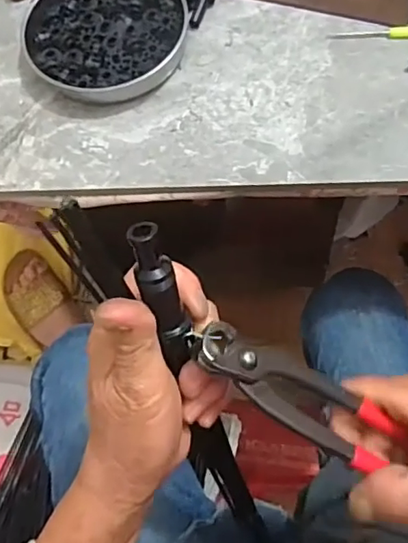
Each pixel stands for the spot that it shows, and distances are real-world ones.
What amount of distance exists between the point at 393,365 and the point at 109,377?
1.259 ft

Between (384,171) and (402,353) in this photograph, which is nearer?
(384,171)

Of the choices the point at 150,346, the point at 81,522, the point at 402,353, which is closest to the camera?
the point at 150,346

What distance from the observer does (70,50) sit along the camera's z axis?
1.555ft

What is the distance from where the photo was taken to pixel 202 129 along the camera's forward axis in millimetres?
445

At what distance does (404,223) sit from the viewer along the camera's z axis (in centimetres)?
122.8

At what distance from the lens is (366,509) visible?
28.7 centimetres

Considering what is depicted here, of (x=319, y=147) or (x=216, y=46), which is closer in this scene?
(x=319, y=147)

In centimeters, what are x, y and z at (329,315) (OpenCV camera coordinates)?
(14.1, 4.8, 60.4)

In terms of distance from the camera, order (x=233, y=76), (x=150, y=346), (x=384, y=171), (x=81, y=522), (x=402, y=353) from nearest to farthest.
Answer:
(x=150, y=346), (x=81, y=522), (x=384, y=171), (x=233, y=76), (x=402, y=353)

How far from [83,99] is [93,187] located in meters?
0.09

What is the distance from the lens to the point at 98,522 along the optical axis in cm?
28.9

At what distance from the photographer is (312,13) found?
0.47 meters

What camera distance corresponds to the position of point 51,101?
47.9 cm

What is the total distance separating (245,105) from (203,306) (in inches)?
9.05

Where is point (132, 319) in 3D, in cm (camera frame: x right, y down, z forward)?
(-3.0, 2.0, 24.3)

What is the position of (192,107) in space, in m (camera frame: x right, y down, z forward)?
(-0.009, -0.140, 0.452)

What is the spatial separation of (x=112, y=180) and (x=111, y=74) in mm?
97

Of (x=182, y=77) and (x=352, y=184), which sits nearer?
(x=352, y=184)

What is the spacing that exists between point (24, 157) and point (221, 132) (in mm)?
165

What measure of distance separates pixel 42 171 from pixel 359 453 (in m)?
0.32

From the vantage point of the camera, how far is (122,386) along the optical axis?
10.51 inches

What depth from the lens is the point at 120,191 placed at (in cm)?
44.5
